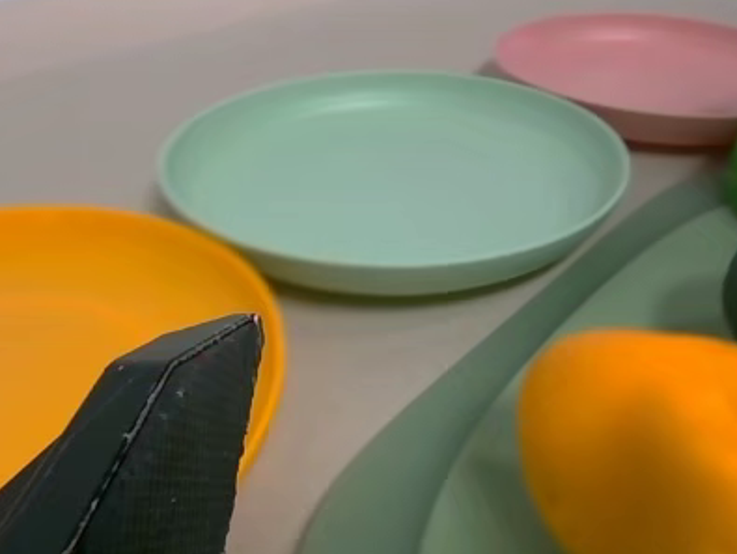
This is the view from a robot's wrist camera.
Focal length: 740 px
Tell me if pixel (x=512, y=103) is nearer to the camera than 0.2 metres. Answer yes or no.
No.
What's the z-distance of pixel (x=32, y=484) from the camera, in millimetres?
67 millimetres.
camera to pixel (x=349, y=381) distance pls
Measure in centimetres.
21.9 centimetres.
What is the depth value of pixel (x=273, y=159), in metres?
0.346 metres.
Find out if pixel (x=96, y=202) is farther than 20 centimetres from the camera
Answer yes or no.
Yes.
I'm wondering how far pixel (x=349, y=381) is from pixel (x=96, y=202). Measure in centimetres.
16.3 centimetres.
